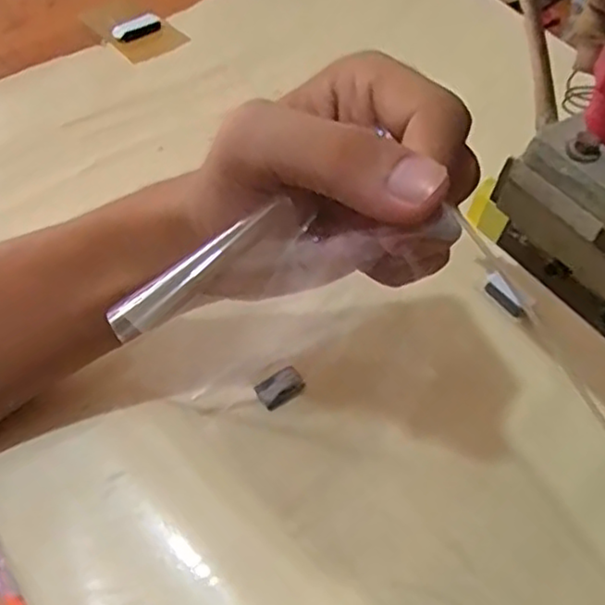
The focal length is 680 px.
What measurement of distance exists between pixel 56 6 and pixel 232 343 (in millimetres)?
343

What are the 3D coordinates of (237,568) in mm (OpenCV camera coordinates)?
(-27, 109, 274)

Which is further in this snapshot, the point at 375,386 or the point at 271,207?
the point at 375,386

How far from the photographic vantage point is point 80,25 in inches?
20.50

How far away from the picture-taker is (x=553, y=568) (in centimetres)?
28.4

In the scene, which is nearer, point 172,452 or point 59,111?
point 172,452

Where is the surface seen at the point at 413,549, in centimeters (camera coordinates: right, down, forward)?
(4.6, 10.2, 28.1)

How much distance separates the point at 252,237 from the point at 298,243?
0.015m

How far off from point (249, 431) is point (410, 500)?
7.7cm

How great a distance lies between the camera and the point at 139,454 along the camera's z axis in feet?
0.972

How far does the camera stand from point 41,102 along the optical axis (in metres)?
0.443

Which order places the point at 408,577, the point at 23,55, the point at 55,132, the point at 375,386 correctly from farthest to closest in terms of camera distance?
the point at 23,55
the point at 55,132
the point at 375,386
the point at 408,577

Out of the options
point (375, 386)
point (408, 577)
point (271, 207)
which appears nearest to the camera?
point (271, 207)

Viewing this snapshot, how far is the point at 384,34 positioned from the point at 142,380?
356 millimetres

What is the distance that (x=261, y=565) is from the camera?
0.275 meters

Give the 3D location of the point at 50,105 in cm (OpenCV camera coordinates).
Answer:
(-16.6, -12.9, 44.0)

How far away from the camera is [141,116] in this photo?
17.87 inches

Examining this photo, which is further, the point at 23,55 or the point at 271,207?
the point at 23,55

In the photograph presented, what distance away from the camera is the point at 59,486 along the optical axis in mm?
287

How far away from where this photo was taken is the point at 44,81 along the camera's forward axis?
45.6 centimetres

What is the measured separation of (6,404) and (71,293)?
2.61 inches

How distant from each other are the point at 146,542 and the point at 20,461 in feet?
0.235

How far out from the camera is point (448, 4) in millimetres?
534
